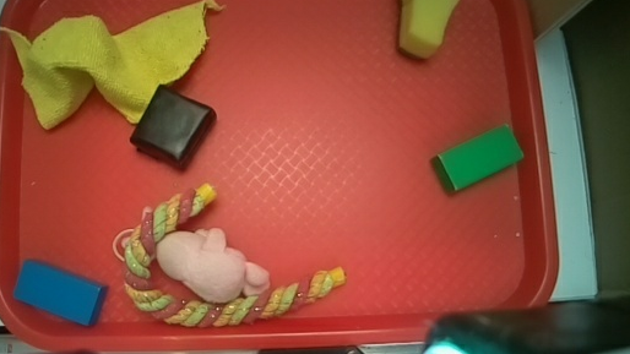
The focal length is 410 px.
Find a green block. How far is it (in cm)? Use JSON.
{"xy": [492, 152], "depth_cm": 29.2}
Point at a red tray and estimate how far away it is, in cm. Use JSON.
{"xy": [329, 131], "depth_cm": 30.2}
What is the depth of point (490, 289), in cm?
29.6
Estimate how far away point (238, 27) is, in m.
0.31
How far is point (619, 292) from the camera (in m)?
0.28
